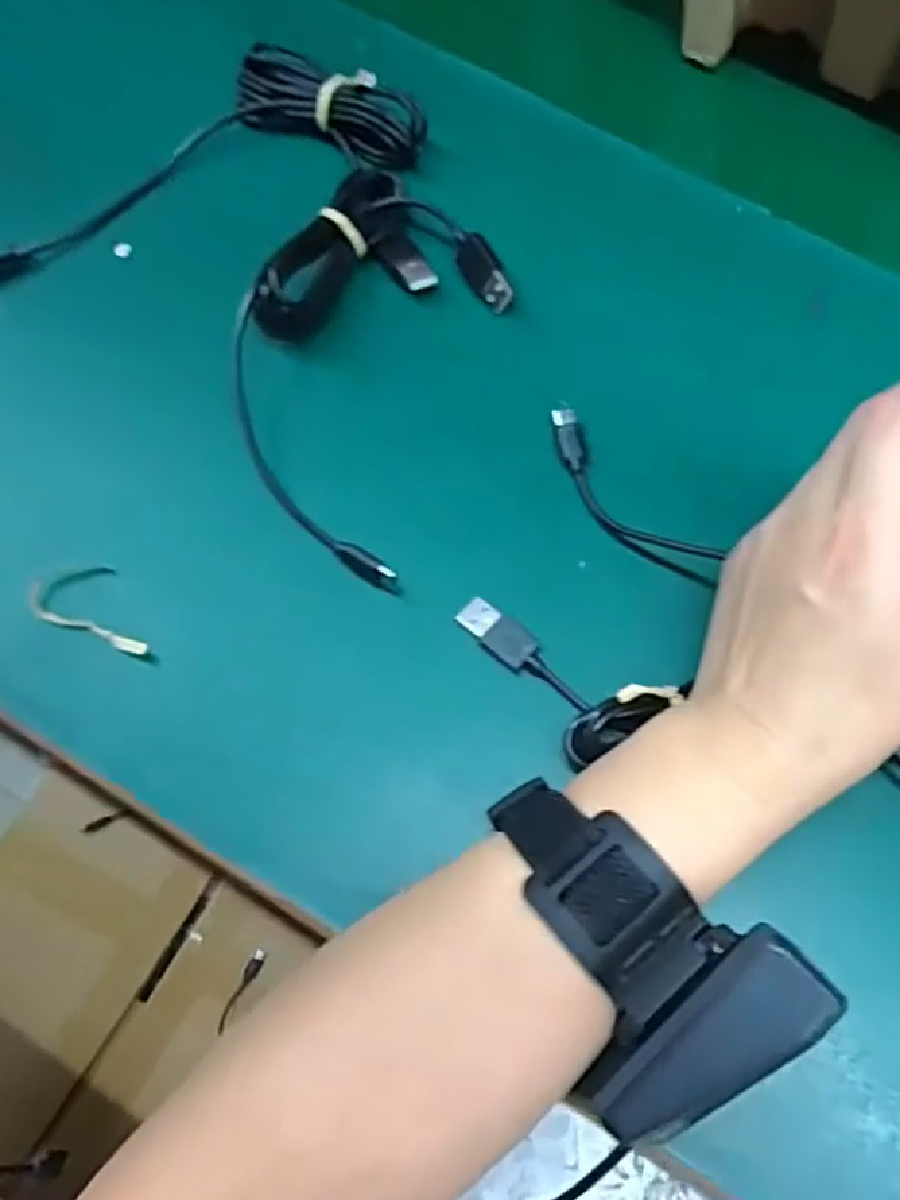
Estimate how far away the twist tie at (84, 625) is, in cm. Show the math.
Edge pixels: (29, 602), (154, 652)
Actual size ≈ 4.8 cm
Apparent size = √((154 − 29)² + (652 − 602)²) = 135 px
Focal length ≈ 860 px
Distance from the camera = focal length × actual size ÷ apparent size = 860 × 4.8 ÷ 135 = 30.6 cm
